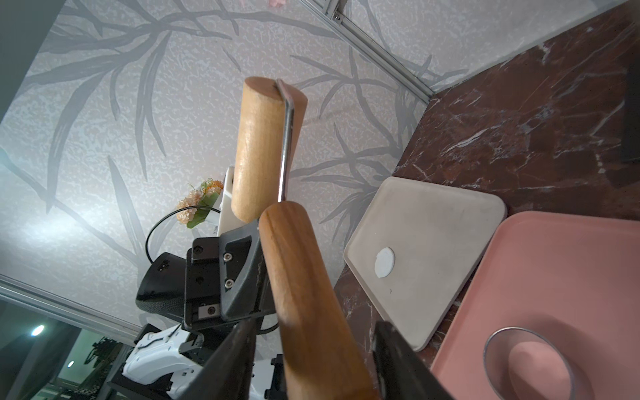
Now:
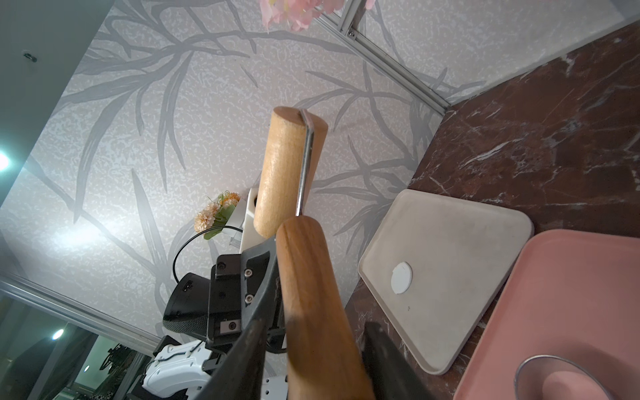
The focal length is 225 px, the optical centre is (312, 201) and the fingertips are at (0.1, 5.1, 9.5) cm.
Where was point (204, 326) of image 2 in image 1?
[180, 308]
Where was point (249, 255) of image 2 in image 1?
[228, 239]
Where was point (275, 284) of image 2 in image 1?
[257, 269]
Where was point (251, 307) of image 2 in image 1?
[231, 292]
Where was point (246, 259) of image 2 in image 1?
[225, 243]
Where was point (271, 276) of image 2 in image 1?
[253, 261]
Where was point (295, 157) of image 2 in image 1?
[273, 136]
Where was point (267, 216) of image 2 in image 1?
[245, 200]
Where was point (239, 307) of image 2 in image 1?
[219, 292]
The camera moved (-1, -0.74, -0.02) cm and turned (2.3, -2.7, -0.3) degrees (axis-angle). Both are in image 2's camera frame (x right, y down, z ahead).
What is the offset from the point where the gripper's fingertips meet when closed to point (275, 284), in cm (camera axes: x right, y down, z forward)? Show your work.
Match in image 1: (257, 269)
Lens distortion: small
Without the rotation = (257, 269) rotated by (-2.3, 2.7, 0.3) degrees = (267, 278)
Disparity in x = 267 - 275 = -8 px, too small to triangulate
Estimated depth ~ 16.0 cm
Right of the camera ~ -2.7 cm
Down from the camera ~ 5.5 cm
Offset = (right, down, depth) - fingertips = (-2.7, 5.5, 16.0) - (0.1, 5.1, 9.5) = (-2.8, 0.4, 6.5) cm
Is that point where the fingertips would close? no
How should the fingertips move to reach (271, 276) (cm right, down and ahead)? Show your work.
Match in image 1: (253, 261)
Lens distortion: small
Without the rotation = (253, 261) rotated by (-2.3, 2.7, 0.3) degrees = (263, 270)
Disparity in x = 263 - 271 = -8 px, too small to triangulate
Estimated depth ~ 15.8 cm
Right of the camera ~ -2.9 cm
Down from the camera ~ 4.9 cm
Offset = (right, down, depth) - fingertips = (-2.9, 4.9, 15.8) - (0.1, 5.1, 9.5) = (-3.0, -0.2, 6.3) cm
Is that point where the fingertips would close? no
